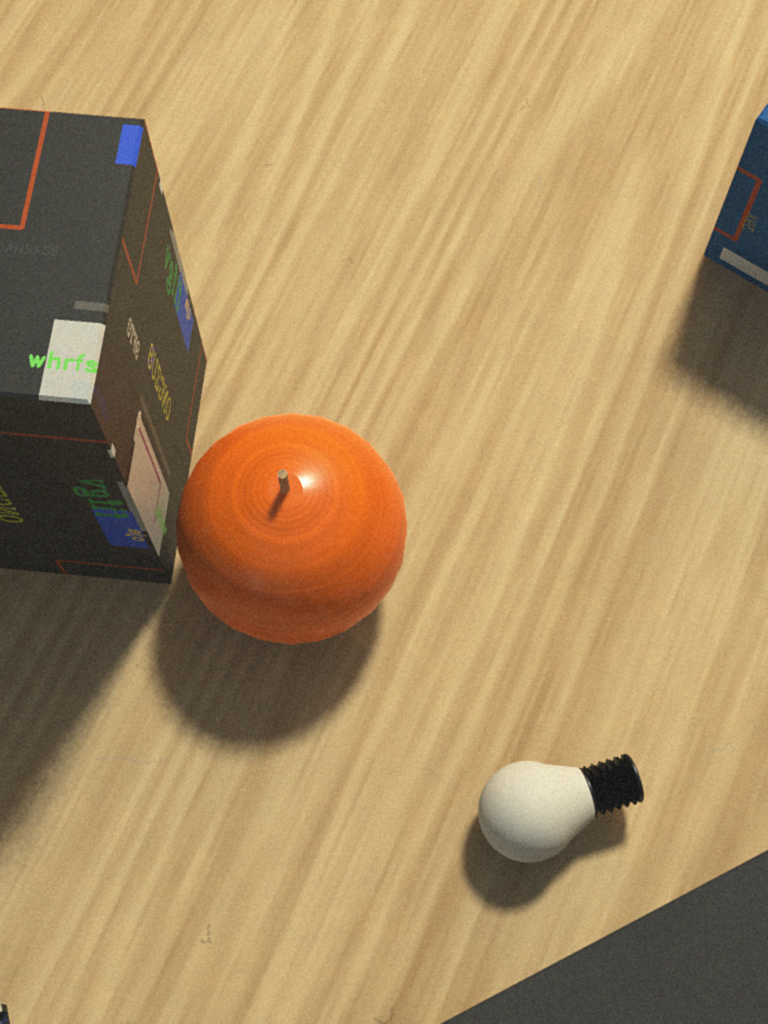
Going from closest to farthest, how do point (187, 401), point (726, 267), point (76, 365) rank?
point (76, 365) → point (187, 401) → point (726, 267)

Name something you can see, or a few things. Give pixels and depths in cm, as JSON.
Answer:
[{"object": "bulb", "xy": [552, 803], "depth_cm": 37.1}]

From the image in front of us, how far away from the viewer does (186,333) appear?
0.407 m

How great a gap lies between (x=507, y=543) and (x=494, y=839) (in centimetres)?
9.0

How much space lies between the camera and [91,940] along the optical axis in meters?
0.384

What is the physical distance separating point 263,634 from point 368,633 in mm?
42

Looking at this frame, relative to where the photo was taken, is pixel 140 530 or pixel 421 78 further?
pixel 421 78

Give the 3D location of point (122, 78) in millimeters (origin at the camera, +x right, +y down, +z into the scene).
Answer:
(-87, -145, 484)

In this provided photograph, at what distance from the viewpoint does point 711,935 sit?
363 millimetres

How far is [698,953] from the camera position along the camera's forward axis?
36.1cm

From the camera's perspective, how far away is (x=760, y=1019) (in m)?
0.356

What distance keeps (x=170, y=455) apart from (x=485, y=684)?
0.109 m

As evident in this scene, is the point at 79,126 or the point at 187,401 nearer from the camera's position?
the point at 79,126

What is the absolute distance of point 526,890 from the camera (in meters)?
0.388

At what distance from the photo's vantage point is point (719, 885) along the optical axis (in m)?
0.367

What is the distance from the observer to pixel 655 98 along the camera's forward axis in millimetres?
480

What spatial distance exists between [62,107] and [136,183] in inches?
6.67

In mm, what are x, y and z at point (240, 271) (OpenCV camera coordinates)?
(-45, -76, 457)
